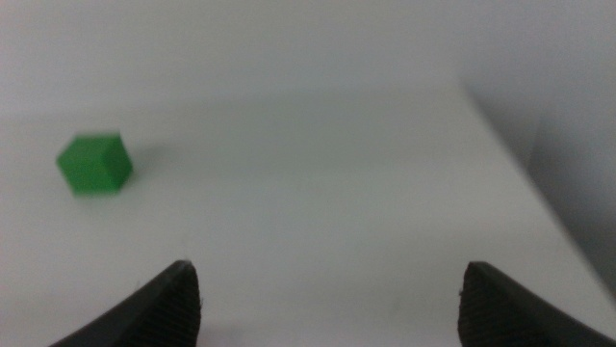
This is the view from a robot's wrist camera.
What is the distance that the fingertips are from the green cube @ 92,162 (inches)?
Approx. 15.8 inches

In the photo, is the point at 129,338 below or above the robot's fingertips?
Below

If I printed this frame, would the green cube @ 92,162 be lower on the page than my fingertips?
No

